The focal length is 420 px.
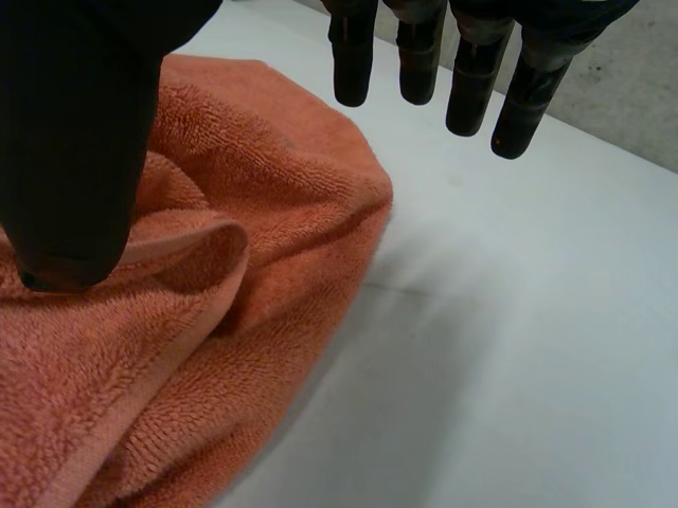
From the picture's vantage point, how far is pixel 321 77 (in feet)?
1.585

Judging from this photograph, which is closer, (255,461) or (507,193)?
(255,461)

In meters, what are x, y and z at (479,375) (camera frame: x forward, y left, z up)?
(0.211, -0.073, -0.063)

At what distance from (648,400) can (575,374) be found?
41mm

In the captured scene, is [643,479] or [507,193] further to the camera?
[507,193]

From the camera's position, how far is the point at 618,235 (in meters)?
0.360

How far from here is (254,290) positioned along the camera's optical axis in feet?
0.647

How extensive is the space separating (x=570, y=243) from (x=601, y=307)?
6.9cm

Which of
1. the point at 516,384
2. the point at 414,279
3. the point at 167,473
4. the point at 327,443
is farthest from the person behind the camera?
the point at 414,279

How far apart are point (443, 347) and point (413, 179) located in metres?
0.170

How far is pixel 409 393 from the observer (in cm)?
19.4

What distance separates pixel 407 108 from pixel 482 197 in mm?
169

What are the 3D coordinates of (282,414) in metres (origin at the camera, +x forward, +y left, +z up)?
(0.169, 0.021, -0.066)

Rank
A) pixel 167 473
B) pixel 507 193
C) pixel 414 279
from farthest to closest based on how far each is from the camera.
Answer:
pixel 507 193, pixel 414 279, pixel 167 473

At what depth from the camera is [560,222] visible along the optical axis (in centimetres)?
35.2

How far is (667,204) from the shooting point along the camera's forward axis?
44.5 cm

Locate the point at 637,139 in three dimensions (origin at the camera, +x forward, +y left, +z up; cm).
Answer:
(55.4, -40.5, 15.0)

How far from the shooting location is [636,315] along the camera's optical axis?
27.8cm

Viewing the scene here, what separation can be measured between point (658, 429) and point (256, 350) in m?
0.206

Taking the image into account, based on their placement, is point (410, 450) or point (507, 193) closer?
point (410, 450)

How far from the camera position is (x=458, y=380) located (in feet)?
0.675

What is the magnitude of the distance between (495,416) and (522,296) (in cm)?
9.7

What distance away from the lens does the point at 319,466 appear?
161 millimetres
